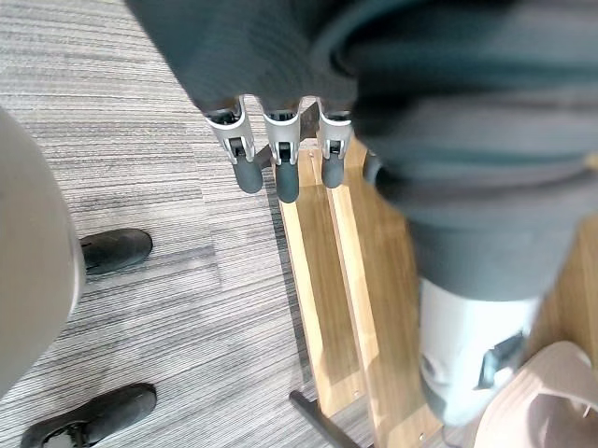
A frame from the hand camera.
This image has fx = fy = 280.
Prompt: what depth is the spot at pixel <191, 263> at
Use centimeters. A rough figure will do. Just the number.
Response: 55

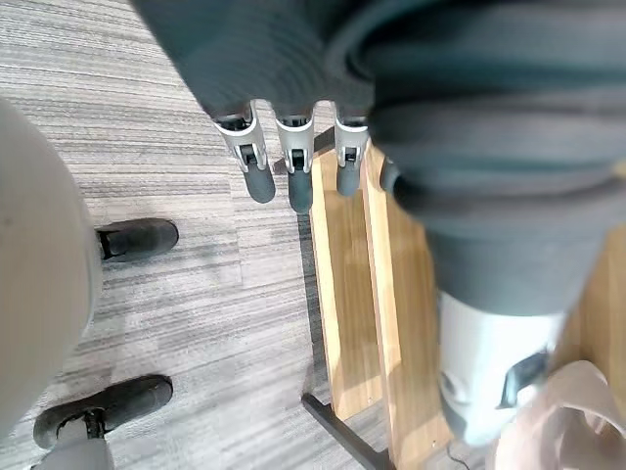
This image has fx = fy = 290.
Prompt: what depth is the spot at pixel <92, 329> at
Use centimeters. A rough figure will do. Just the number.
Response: 47

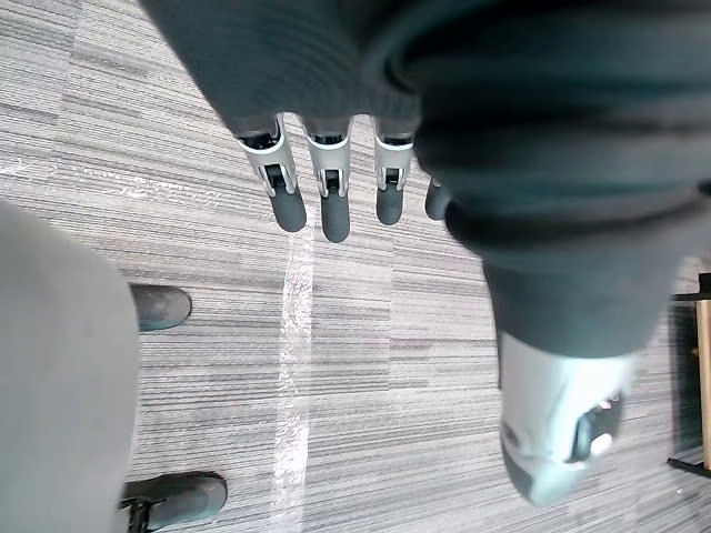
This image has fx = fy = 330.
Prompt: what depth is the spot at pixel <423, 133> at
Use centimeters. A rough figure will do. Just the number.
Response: 6

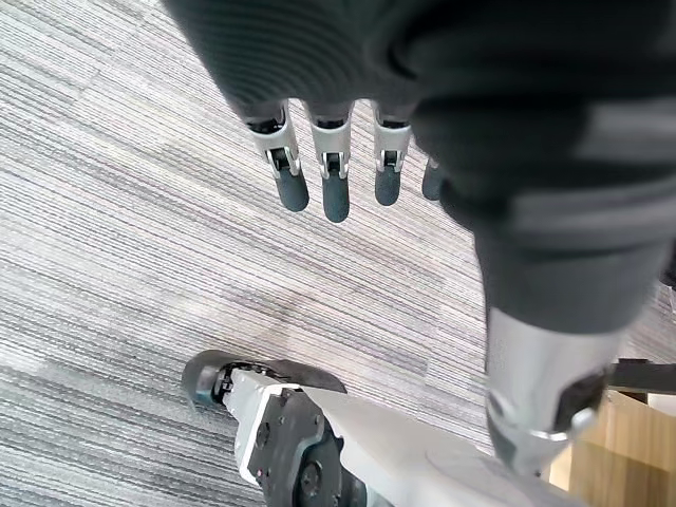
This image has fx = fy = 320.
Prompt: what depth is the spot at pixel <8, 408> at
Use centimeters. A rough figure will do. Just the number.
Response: 32

